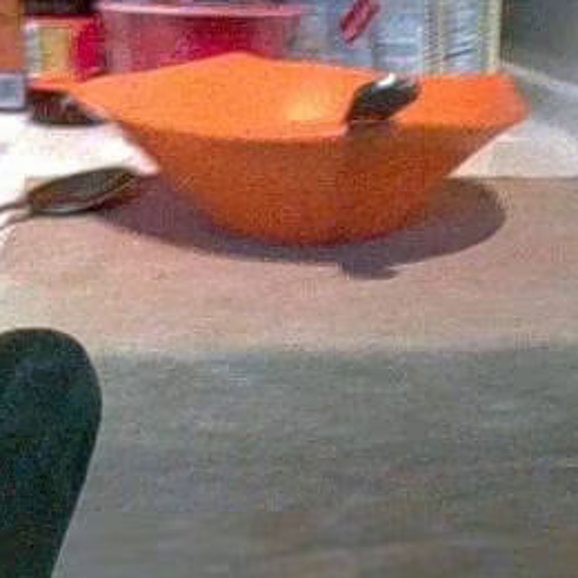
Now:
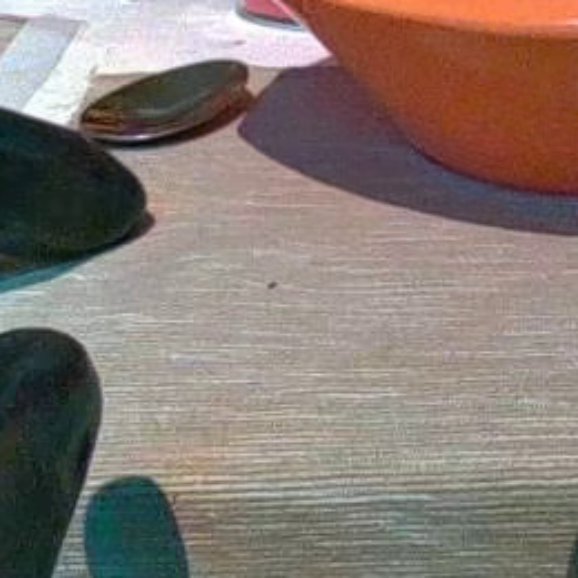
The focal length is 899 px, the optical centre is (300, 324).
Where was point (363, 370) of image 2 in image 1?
[206, 310]
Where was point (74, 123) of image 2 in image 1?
[17, 203]
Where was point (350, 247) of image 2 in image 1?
[201, 263]
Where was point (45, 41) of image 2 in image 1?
out of view
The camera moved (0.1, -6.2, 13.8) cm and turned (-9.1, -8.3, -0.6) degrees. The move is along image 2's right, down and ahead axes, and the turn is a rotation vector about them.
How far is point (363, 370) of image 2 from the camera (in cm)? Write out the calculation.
Match in image 1: (206, 310)
Lens distortion: small
With the camera's turn undone = (206, 310) rotated by (9.1, 8.3, 0.6) degrees = (337, 165)
Disparity in y = 165 - 370 = -205 px
Pixels from centre = 165 - 324 = -159 px
Depth = (focal length × move down - pixels from centre × move ahead) / disparity = (899 × (-6.2) - (-159) × 13.8) / (-205) = (-5573.8 - (-2194.2)) / (-205) = -3379.6 / (-205) = 16.5 cm
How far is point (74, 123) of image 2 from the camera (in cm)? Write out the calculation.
Match in image 1: (17, 203)
Lens distortion: small
With the camera's turn undone = (17, 203) rotated by (9.1, 8.3, 0.6) degrees = (150, 58)
Disparity in x = 150 - 74 = 76 px
Pixels from centre = 150 - 300 = -150 px
Depth = (focal length × move right - pixels from centre × move ahead) / disparity = (899 × 0.1 - (-150) × 13.8) / 76 = (89.9 - (-2070)) / 76 = 2159.9 / 76 = 28.4 cm
